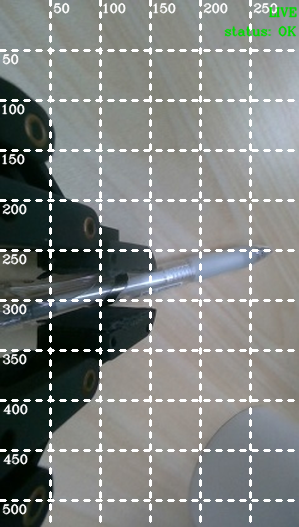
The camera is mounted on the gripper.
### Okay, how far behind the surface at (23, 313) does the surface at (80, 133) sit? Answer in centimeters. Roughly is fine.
2

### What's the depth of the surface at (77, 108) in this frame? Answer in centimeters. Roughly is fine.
10

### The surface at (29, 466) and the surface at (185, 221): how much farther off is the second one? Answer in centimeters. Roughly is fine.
7

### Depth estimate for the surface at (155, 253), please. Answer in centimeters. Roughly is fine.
12

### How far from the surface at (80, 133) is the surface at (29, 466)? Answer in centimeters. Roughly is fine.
11

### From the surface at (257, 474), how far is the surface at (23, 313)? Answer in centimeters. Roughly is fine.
13

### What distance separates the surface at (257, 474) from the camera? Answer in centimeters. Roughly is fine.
13

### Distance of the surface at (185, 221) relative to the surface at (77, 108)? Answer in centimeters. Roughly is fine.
7

